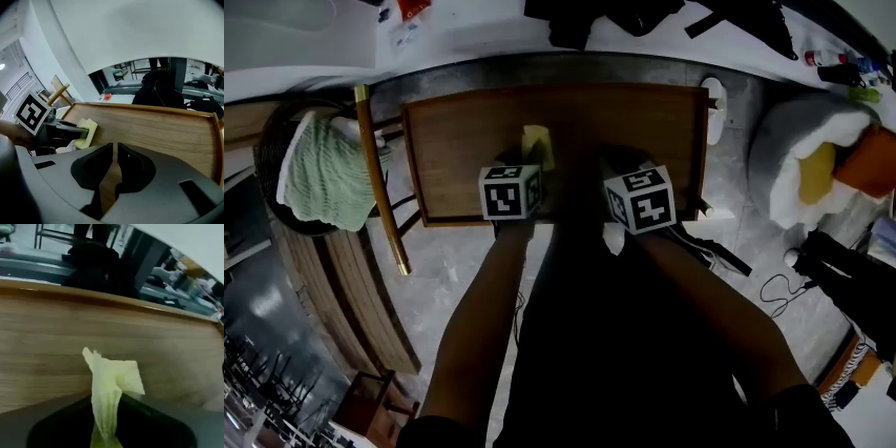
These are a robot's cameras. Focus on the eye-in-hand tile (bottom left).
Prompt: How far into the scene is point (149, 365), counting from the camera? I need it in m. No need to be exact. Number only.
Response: 0.15

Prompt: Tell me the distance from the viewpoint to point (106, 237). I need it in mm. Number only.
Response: 1118

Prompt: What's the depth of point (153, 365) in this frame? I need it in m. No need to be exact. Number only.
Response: 0.15

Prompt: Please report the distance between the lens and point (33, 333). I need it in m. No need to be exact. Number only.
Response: 0.11

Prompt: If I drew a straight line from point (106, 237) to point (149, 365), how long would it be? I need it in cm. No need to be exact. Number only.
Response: 140

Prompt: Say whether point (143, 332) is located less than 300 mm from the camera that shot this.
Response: yes

